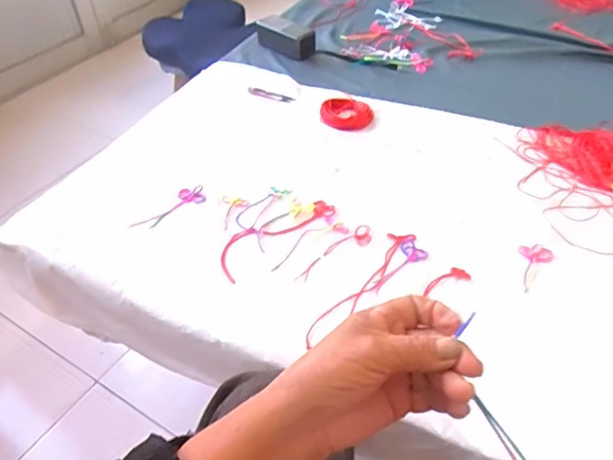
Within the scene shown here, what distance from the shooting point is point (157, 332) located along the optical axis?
2.199 feet

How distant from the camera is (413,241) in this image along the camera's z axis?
2.309ft

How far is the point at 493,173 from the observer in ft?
2.625

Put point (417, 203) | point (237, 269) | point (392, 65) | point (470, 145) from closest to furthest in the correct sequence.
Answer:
point (237, 269)
point (417, 203)
point (470, 145)
point (392, 65)

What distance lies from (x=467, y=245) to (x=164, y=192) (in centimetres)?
44.2

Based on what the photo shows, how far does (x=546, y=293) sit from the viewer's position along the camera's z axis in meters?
0.635

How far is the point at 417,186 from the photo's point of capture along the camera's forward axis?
783mm

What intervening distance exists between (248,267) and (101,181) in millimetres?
300

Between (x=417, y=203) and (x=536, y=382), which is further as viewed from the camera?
(x=417, y=203)

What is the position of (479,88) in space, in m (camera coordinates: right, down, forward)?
(0.337, -0.277, 1.028)

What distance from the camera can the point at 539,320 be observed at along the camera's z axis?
0.608 meters

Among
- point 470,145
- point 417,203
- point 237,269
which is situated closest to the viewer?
point 237,269

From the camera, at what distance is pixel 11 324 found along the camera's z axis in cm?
113.2

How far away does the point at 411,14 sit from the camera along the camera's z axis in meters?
1.269

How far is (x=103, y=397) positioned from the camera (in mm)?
1062

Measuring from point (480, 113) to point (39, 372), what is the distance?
3.367 ft

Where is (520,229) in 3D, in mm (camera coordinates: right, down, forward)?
(286, -1, 706)

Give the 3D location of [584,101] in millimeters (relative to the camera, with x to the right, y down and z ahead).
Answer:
(525, -243, 996)

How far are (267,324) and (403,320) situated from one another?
0.286m

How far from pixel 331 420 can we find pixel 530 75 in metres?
0.939

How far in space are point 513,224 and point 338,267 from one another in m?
0.249

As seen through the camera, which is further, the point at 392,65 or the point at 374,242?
the point at 392,65

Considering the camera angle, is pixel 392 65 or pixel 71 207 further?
pixel 392 65
